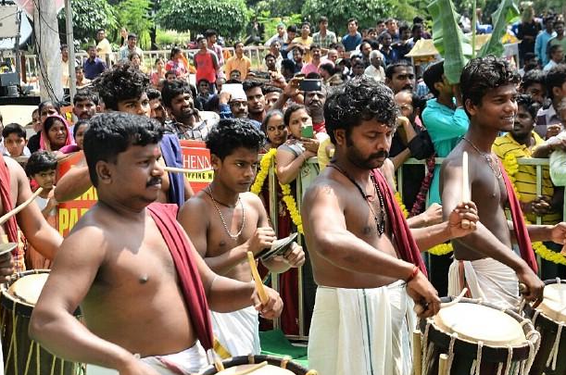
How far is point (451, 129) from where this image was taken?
782cm

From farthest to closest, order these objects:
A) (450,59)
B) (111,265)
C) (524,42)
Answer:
(524,42), (450,59), (111,265)

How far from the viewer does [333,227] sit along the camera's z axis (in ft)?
14.0

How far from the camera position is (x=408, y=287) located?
4.28 metres

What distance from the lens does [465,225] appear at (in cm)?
448

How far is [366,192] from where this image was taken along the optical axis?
4.57 m

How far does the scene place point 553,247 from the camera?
835 cm

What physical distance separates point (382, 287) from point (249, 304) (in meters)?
0.77

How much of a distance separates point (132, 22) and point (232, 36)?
4848 millimetres

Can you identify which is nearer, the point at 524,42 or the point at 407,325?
the point at 407,325

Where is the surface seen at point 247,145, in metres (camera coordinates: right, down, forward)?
(-0.18, -0.21, 5.20)

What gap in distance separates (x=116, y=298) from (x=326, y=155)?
15.0 ft

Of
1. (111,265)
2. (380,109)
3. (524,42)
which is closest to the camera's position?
(111,265)

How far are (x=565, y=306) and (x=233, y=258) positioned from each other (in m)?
1.64

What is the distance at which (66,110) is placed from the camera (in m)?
14.5

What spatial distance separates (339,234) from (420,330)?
56 centimetres

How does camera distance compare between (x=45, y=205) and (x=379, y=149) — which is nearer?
(x=379, y=149)

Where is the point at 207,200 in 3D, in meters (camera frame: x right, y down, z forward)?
(-0.39, 0.07, 5.30)

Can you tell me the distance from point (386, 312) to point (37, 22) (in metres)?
14.2

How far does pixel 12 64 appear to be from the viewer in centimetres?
2284

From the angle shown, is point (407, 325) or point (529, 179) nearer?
point (407, 325)

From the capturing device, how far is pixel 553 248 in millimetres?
8353

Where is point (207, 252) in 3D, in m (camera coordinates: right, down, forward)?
(-0.38, 0.33, 5.28)
